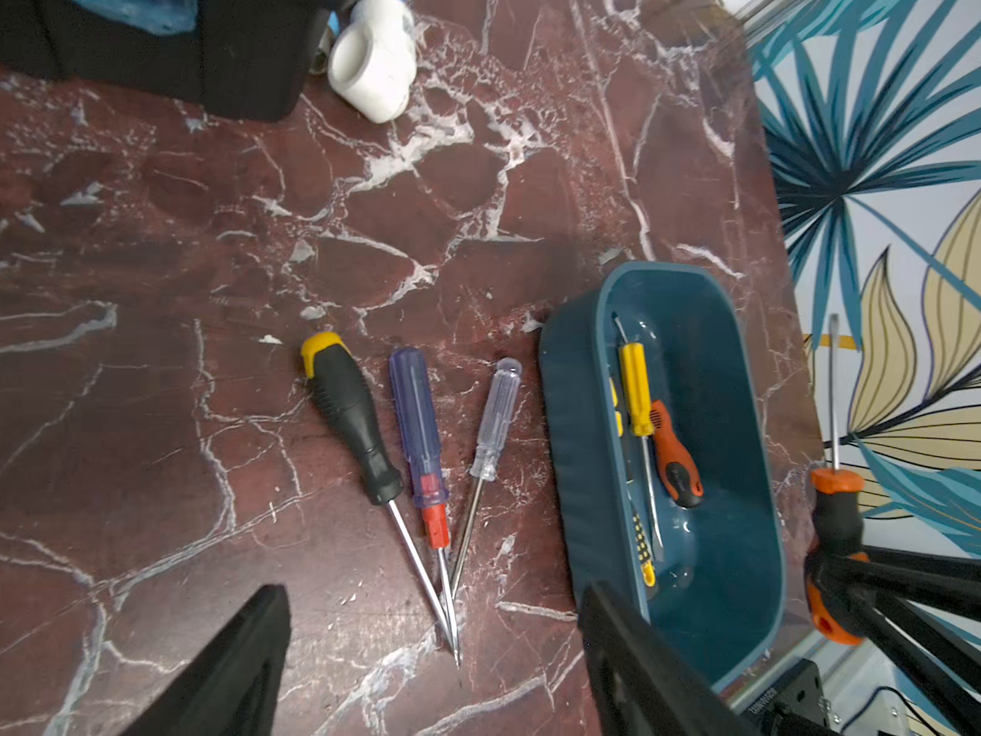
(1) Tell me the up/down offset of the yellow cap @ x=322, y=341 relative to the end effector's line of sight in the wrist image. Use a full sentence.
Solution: In the wrist camera image, the vertical offset of the yellow cap @ x=322, y=341 from the gripper's pointing line is 0.8 cm up.
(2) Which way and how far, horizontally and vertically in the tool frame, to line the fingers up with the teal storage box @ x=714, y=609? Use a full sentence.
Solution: The in-plane displacement from the gripper axis to the teal storage box @ x=714, y=609 amounts to 20.8 cm right and 19.9 cm down.
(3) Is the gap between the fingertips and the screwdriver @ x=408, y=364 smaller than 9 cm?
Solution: No
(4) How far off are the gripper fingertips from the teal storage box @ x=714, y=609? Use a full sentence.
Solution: The gap between the jaw tips and the teal storage box @ x=714, y=609 is about 31.7 cm.
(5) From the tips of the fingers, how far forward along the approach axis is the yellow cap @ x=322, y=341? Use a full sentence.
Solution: Only counting the approach direction, the yellow cap @ x=322, y=341 is forward of the fingertip plane by 12.1 cm.
